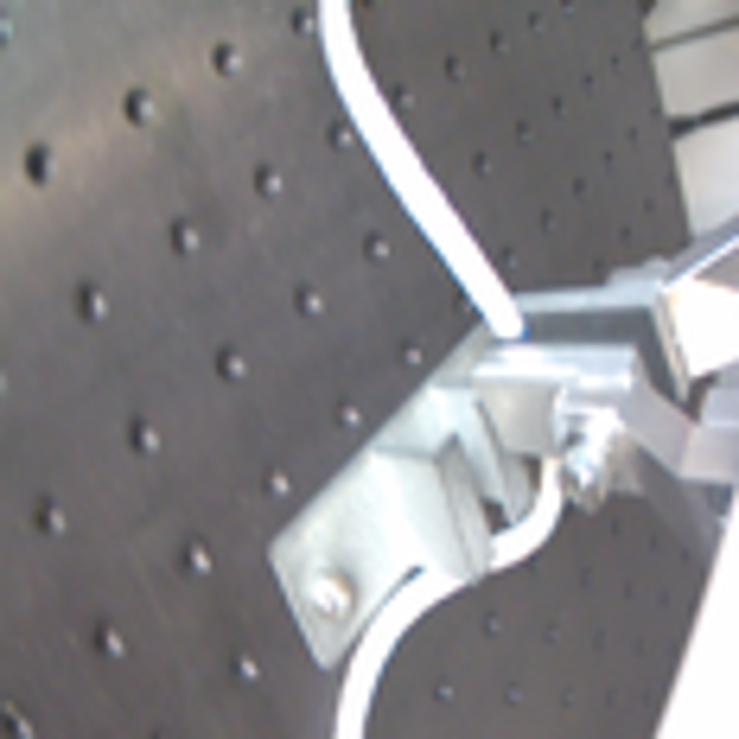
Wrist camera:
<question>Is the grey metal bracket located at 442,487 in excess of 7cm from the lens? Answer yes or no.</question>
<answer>yes</answer>
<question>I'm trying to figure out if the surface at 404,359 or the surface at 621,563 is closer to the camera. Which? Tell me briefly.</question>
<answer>The surface at 404,359 is nearer the lens.</answer>
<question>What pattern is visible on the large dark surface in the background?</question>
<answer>The surface bears a regular grid of small round holes.</answer>
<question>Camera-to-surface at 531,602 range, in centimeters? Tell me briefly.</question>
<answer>I'd estimate 22.6cm.</answer>
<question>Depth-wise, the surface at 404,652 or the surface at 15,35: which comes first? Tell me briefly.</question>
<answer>Should be the surface at 15,35.</answer>
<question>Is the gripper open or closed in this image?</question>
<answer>Cannot be determined from this view</answer>
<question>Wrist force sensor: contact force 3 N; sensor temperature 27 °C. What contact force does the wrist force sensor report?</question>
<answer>3 N</answer>
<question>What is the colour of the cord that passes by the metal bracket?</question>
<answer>The cord is white.</answer>
